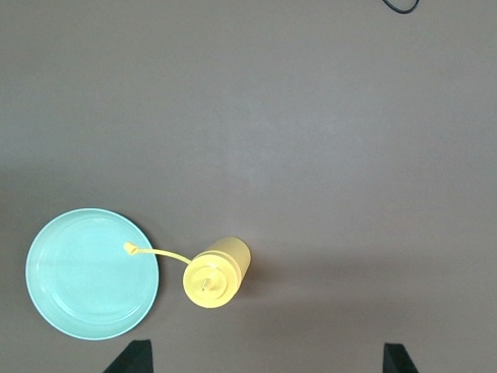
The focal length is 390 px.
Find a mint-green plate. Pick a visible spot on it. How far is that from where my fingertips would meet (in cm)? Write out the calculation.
Where the fingertips would meet: at (271, 353), depth ≈ 16.4 cm
Mint-green plate: at (92, 290), depth ≈ 60.0 cm
Ahead = object depth − fingertip depth = 60.0 − 16.4 = 43.6 cm
Right of the fingertips ≈ -30.3 cm
Down from the fingertips ≈ 6.3 cm
Distance = √(ahead² + right² + down²) = √(43.6² + (-30.3)² + 6.3²) = 53.5 cm
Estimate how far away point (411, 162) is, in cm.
59.6
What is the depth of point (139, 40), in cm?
58.8
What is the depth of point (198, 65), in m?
0.59
